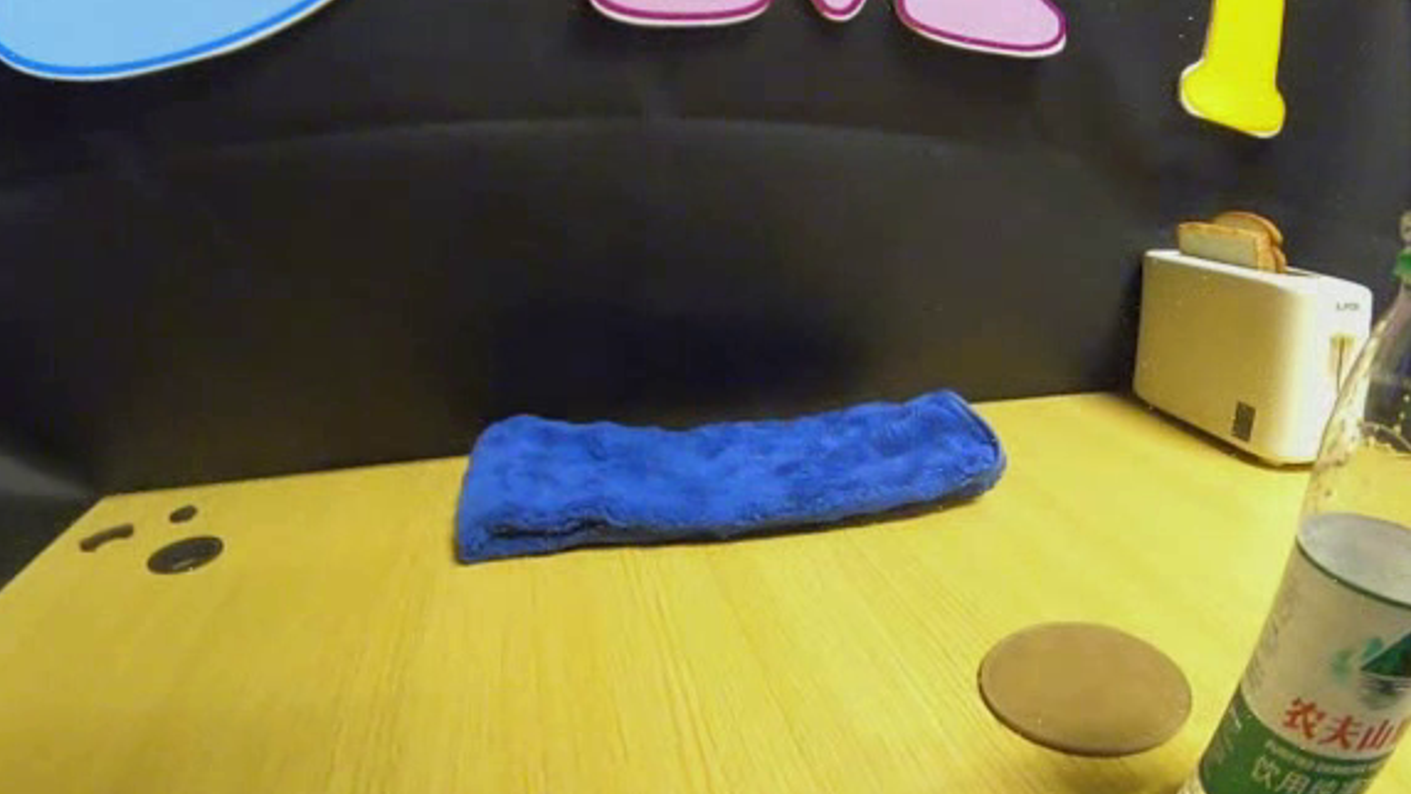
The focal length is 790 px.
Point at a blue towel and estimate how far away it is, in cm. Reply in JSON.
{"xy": [568, 484], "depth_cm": 48.3}
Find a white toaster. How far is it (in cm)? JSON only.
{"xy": [1249, 336], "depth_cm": 43.6}
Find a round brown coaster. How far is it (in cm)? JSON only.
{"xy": [1084, 689], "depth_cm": 27.7}
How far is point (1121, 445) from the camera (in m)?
0.517
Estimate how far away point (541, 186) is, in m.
0.461
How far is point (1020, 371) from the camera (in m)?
0.592
